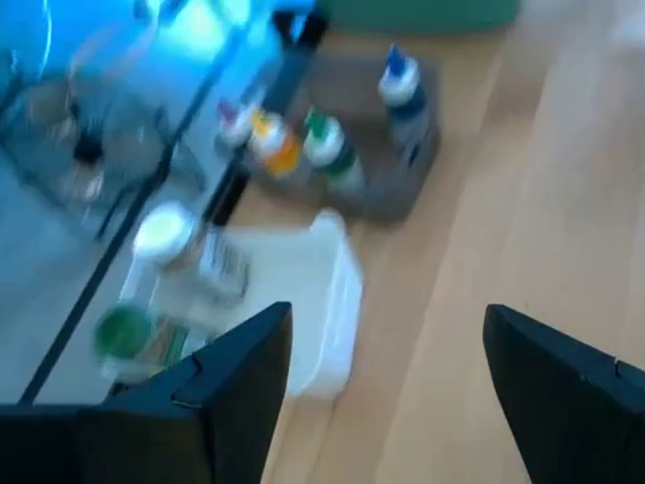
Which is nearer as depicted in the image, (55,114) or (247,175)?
(247,175)

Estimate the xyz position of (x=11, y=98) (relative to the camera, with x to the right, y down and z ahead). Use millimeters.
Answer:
(-1127, -520, 1633)

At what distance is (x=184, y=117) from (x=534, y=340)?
218.8 cm

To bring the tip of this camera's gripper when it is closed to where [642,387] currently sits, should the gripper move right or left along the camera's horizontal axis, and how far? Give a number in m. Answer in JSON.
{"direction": "right", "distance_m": 0.031}

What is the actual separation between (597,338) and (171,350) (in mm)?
323

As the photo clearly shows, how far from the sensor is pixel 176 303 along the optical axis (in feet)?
1.410

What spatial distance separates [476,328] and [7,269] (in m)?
2.298

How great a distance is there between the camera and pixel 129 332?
0.324m

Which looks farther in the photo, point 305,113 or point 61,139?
point 61,139

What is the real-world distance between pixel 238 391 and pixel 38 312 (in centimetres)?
211.5

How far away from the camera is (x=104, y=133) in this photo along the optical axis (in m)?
1.626

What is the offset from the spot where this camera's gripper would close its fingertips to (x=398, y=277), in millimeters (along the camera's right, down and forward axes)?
(52, 12, 276)

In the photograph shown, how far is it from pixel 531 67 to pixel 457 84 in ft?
0.246

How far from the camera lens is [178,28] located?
251.4cm

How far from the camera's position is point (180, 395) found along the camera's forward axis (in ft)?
0.205

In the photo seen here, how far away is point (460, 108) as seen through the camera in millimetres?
446

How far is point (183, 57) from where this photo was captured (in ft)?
7.677

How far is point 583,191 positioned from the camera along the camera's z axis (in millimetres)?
357

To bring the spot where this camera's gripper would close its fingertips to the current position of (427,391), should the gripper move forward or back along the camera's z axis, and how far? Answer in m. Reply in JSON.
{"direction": "forward", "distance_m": 0.223}

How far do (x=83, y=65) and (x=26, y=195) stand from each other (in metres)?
0.943

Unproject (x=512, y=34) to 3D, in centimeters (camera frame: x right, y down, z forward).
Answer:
(20.9, -22.8, 46.6)

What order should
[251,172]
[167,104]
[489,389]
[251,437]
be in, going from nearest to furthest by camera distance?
[251,437] < [489,389] < [251,172] < [167,104]

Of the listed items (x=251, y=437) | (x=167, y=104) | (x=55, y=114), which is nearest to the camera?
(x=251, y=437)

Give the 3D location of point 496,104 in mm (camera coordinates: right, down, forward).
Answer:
(177, -140, 432)

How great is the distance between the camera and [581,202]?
1.161ft

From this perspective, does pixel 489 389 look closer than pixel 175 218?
Yes

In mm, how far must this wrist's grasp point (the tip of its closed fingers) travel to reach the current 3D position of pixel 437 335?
258
